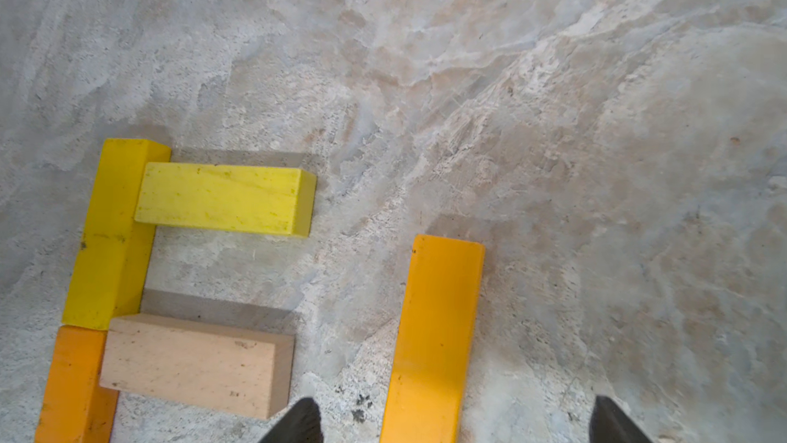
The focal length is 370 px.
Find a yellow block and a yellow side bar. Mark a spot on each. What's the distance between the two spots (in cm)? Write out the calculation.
Yellow block: at (426, 389), depth ≈ 14.6 cm
Yellow side bar: at (111, 266), depth ≈ 18.7 cm
Difference in the image plane ≈ 16.7 cm
Depth difference = 18.7 - 14.6 = 4.1 cm
Total distance = √(difference in the image plane² + depth difference²) = √(16.7² + 4.1²) = 17.2 cm
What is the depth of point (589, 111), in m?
0.165
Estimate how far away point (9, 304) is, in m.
0.217
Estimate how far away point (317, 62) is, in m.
0.200
